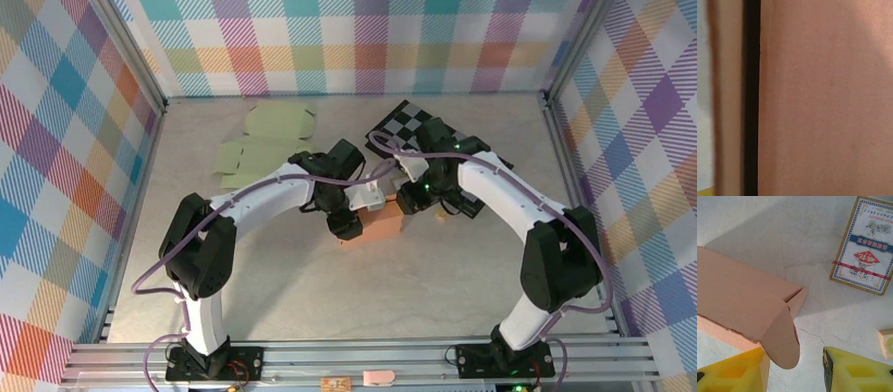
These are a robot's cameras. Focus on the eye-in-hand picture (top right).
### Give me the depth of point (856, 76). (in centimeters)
Around 5.9 cm.

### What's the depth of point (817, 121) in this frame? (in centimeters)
Around 6.1 cm.

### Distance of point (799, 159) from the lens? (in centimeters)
Around 6.3 cm.

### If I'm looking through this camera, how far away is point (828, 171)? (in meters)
Around 0.062 m.

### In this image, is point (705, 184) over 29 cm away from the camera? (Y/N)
N.

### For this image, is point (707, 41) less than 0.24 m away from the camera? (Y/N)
Y.

